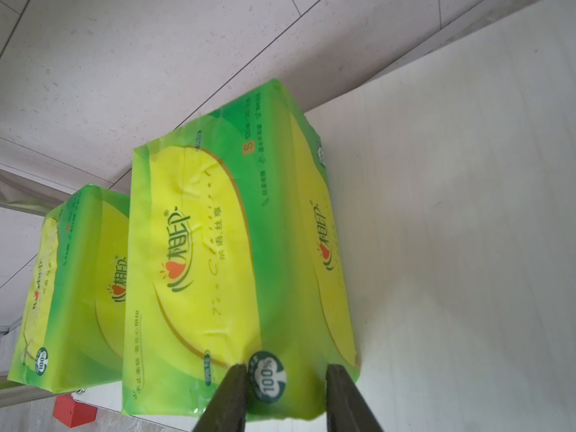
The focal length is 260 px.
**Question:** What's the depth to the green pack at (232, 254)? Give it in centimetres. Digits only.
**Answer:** 10.4

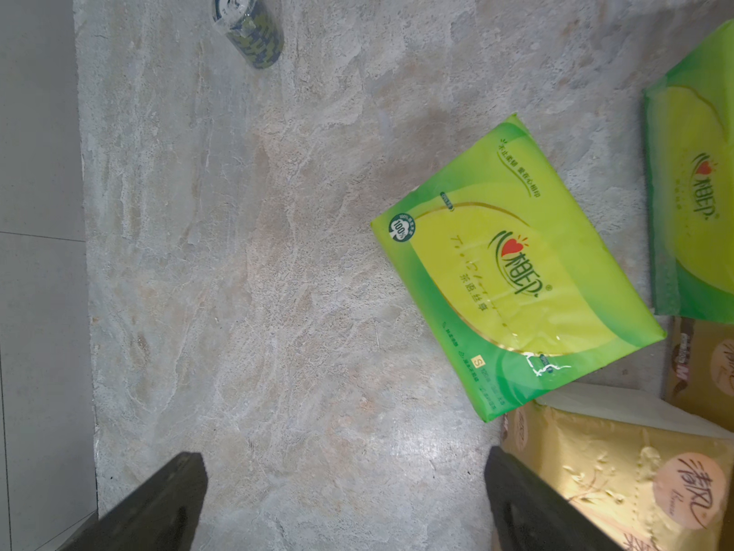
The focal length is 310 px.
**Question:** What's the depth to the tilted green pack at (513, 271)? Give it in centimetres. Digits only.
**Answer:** 16.6

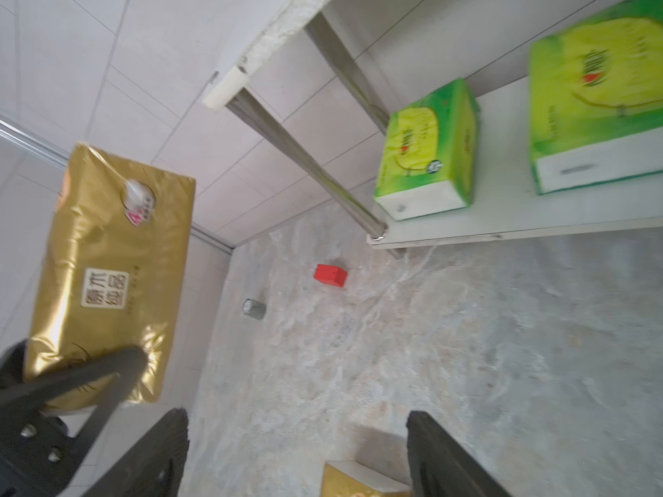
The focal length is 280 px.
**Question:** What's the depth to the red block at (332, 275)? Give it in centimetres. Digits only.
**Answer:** 51.6

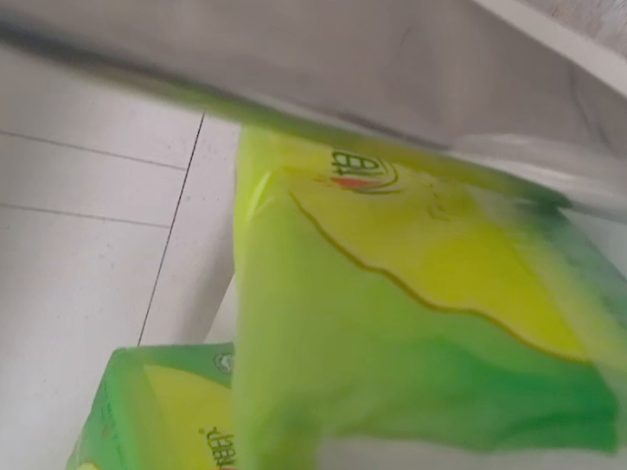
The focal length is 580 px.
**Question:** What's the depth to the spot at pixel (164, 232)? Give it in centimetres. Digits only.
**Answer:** 39.5

